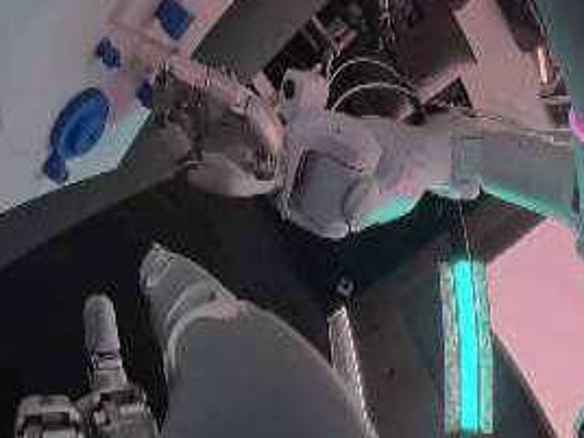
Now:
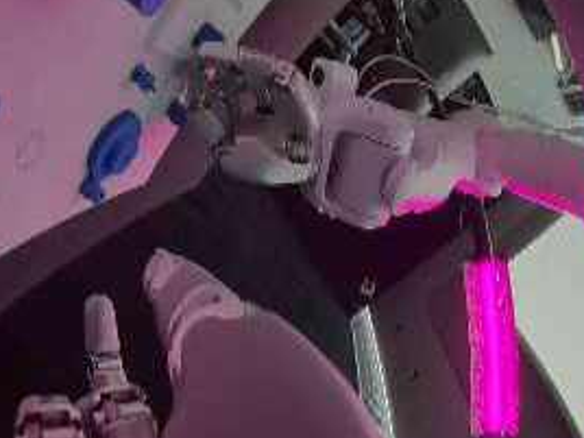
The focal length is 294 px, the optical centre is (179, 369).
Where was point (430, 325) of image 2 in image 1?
[406, 325]
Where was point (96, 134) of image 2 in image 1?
[60, 111]
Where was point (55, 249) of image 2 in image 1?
[20, 231]
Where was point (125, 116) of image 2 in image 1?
[90, 94]
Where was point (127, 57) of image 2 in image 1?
[91, 32]
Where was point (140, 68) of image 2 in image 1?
[105, 44]
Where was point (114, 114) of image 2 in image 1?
[78, 91]
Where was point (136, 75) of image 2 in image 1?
[101, 51]
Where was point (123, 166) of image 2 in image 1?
[89, 146]
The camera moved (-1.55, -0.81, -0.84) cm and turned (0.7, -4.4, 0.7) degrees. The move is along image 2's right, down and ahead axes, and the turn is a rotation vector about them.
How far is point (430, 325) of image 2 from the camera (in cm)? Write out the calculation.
In image 1: (406, 325)
Lens distortion: too large to triangulate
Estimated depth ≈ 178.7 cm
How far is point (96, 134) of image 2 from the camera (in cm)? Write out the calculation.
In image 1: (60, 111)
Lens distortion: too large to triangulate
Estimated depth ≈ 21.2 cm
